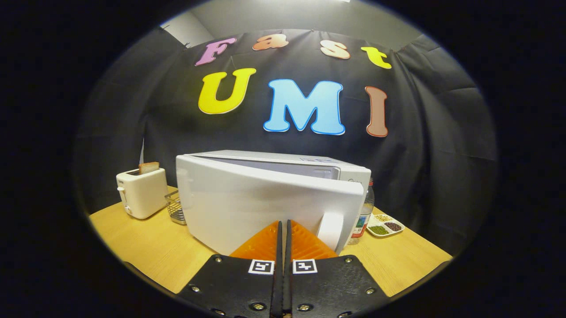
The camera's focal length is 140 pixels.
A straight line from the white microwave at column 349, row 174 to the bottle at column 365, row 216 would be 6.0 inches long.
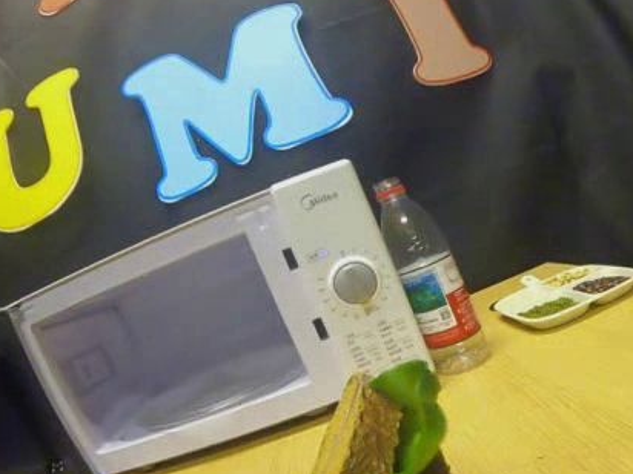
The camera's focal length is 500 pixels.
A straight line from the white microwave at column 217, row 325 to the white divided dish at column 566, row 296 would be 15.0 inches long.
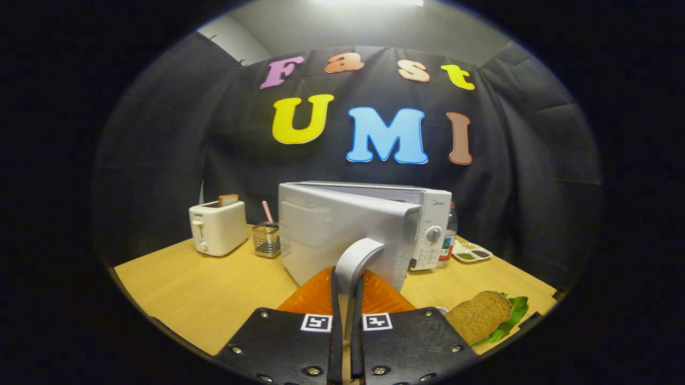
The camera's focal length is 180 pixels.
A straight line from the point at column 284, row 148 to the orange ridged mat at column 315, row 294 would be 30.2 inches long.
